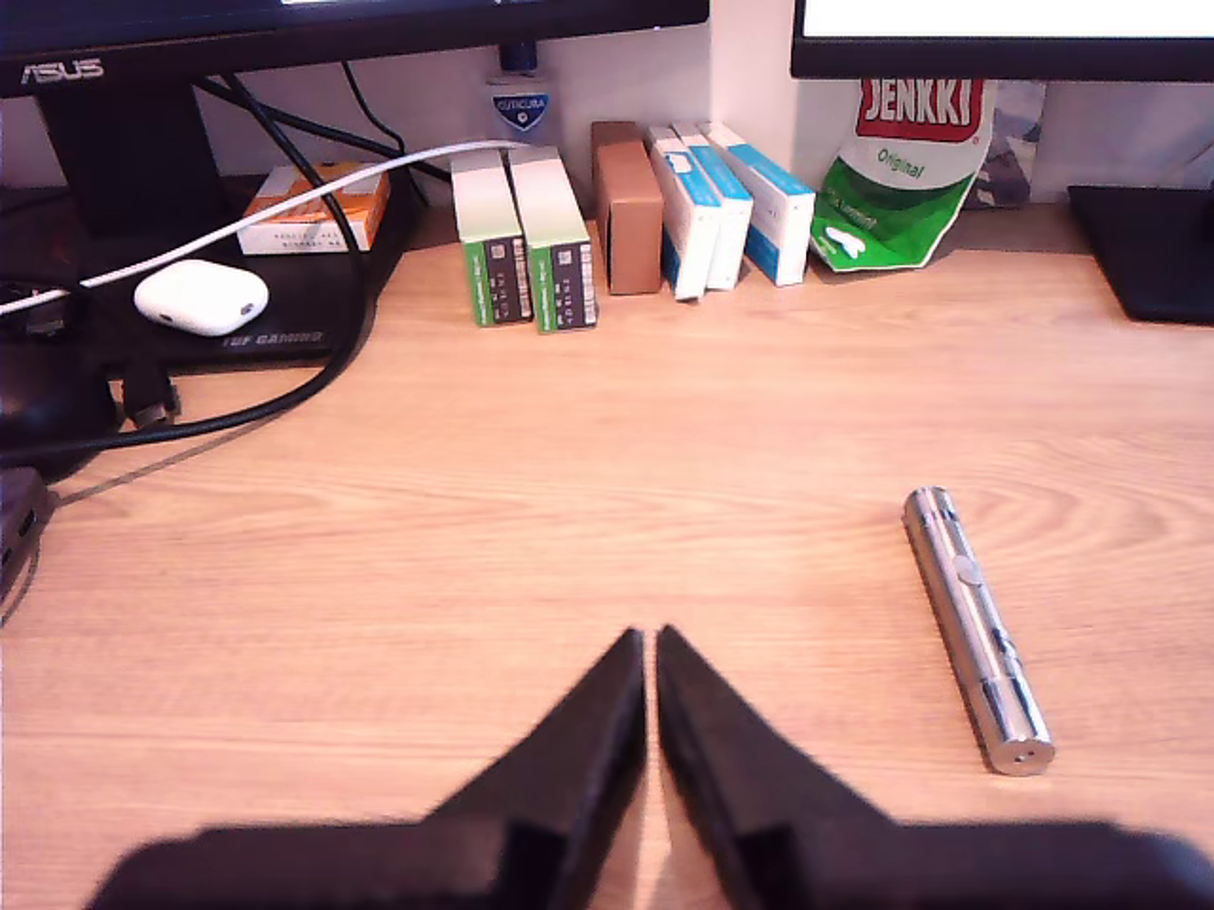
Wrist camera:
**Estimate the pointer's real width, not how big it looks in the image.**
19 millimeters.

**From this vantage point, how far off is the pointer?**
264 millimeters.

